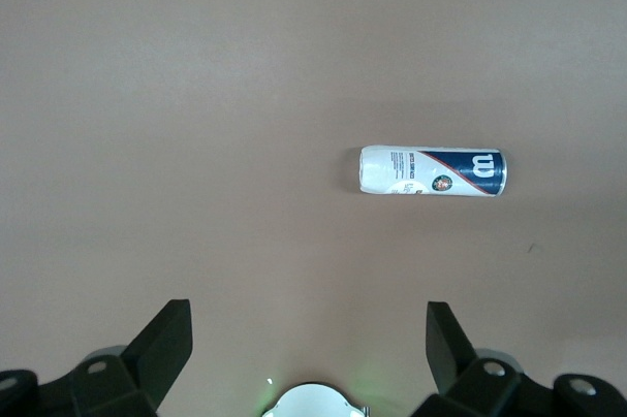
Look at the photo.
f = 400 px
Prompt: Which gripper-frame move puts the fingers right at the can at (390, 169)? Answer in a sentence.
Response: My fingers reach the can once I move 3.6 in to the right, 1.2 in up and 16.6 in forward.

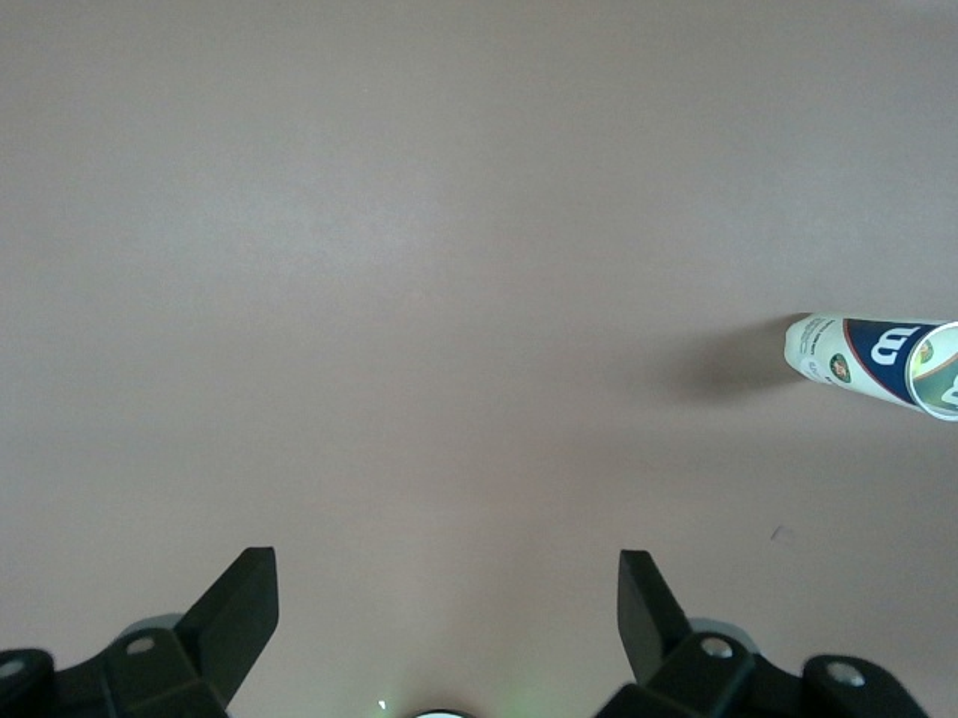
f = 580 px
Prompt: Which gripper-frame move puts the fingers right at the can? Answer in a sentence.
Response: My fingers reach the can once I move 13.1 in to the right, 1.5 in up and 11.3 in forward.

